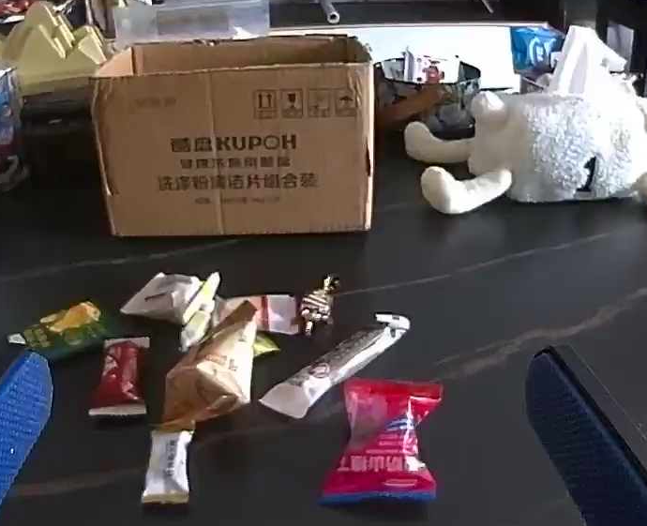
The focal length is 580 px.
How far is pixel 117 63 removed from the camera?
1.613ft

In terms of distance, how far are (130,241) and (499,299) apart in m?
0.32

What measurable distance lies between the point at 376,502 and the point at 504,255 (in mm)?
266

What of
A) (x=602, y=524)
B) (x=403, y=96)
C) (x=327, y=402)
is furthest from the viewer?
(x=403, y=96)

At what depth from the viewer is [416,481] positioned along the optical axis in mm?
281

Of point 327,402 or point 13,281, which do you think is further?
point 13,281

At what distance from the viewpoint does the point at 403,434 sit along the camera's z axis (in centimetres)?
29.2

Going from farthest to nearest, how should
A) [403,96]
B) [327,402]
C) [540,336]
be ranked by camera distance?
[403,96] → [540,336] → [327,402]

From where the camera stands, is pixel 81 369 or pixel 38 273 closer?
pixel 81 369

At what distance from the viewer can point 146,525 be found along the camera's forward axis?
0.882ft

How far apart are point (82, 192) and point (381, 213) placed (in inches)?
12.55

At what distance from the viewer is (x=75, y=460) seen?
0.984 ft

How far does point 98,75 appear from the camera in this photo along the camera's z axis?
1.449 feet

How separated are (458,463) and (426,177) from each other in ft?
0.98

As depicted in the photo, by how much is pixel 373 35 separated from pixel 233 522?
147.8 cm

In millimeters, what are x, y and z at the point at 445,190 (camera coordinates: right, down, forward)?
(113, -64, 520)

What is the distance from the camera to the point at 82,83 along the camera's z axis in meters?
0.64

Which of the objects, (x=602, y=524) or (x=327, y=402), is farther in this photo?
(x=327, y=402)

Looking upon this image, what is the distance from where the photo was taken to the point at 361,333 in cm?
37.7

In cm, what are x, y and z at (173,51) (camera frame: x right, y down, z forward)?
(-15.1, -21.1, 53.8)

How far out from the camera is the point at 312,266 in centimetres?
47.1

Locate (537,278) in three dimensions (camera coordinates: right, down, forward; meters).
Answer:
(0.174, 0.016, 0.450)

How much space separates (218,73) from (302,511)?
0.31 metres
